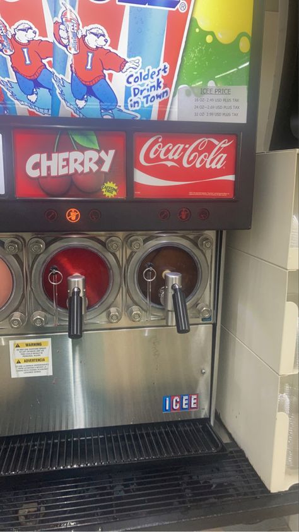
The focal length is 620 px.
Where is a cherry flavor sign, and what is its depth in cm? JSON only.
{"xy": [69, 163], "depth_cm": 115.9}
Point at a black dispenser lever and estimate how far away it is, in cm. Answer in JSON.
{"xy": [76, 304], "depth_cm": 119.9}
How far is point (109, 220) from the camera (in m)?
1.183
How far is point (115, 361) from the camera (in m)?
1.364
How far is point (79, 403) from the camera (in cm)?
137.1
